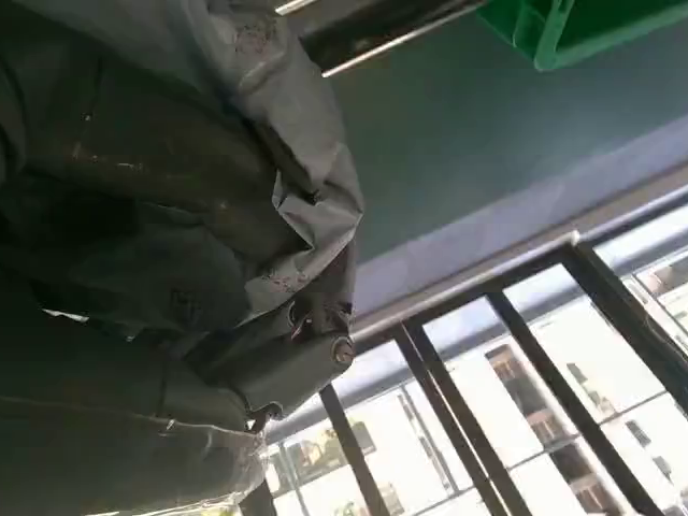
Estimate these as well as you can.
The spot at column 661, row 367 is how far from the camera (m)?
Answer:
2.625 meters
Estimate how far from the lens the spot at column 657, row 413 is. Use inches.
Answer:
100.1 inches
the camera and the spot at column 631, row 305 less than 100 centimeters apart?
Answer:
no
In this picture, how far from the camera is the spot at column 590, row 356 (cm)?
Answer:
274.2 centimeters
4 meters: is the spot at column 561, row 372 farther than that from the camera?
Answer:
no
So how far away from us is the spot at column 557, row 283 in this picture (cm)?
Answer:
295.9 centimeters
